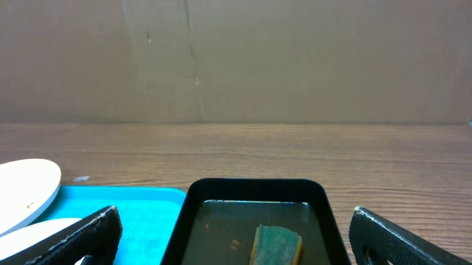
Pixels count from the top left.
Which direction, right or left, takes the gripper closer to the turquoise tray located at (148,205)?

Left.

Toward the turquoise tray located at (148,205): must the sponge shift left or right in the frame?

Left.

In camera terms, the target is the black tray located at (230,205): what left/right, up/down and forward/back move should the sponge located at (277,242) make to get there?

Left 53 millimeters; up 13 millimeters; forward 95 millimeters.

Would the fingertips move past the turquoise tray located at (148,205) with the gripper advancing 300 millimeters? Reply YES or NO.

YES.

